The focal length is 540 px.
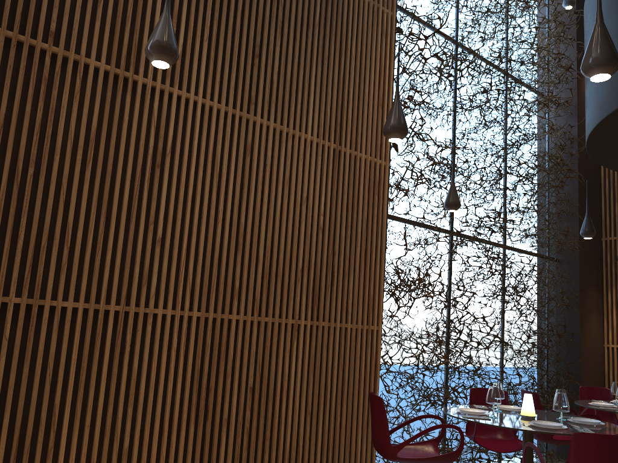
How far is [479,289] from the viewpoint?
25.8 ft

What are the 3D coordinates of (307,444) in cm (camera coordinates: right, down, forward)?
(-1, 195, 526)

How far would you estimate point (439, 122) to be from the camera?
7762 mm

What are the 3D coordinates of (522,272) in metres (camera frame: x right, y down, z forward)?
(3.38, 0.43, 8.48)

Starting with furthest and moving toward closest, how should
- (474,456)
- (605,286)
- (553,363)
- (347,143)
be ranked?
(605,286) → (553,363) → (474,456) → (347,143)

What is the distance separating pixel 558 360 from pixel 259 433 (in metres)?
5.70

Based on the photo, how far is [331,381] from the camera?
557 cm

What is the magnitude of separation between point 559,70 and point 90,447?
30.1 feet

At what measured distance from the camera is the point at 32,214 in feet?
12.9

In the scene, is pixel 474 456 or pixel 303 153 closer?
pixel 303 153

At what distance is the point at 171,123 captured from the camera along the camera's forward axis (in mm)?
4628

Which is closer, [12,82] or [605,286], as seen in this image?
[12,82]

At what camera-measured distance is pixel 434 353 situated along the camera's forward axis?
665cm

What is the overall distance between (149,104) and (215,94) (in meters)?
0.64

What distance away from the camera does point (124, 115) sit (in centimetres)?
438

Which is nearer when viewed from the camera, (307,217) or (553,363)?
(307,217)

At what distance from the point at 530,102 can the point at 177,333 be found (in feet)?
22.8

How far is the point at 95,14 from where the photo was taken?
435 centimetres

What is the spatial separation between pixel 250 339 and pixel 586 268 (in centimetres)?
694

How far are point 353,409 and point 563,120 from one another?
7127 millimetres

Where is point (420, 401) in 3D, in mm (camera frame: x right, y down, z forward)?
(1360, 1907, 6534)

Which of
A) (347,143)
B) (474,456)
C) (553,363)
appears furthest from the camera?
(553,363)

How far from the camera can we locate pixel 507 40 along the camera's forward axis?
8.78m
